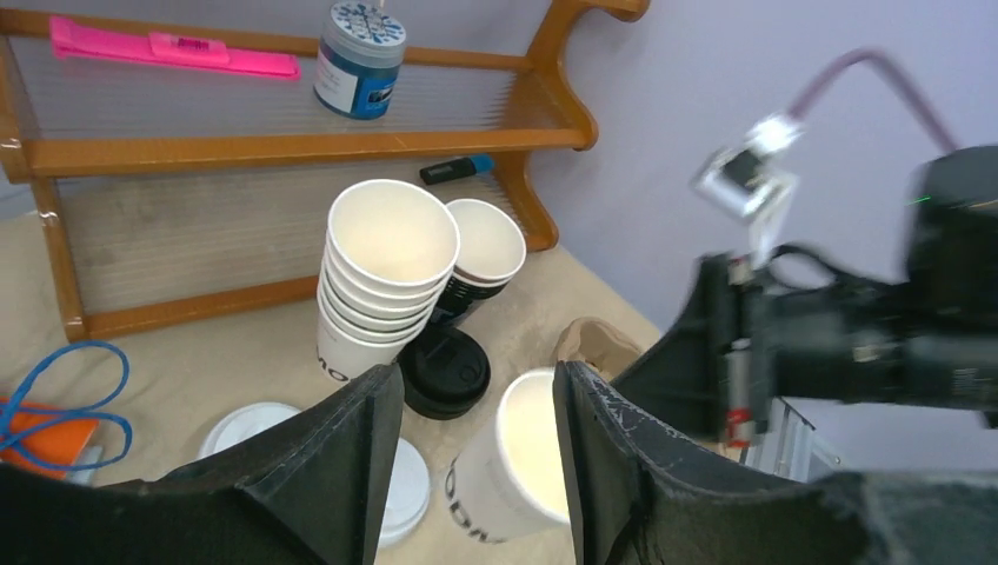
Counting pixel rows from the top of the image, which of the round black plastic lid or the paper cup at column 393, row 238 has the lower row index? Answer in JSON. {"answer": "the paper cup"}
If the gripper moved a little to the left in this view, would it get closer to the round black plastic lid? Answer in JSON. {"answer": "yes"}
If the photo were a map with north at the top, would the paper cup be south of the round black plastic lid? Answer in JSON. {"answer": "no"}
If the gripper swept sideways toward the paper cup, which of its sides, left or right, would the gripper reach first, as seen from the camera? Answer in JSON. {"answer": "right"}
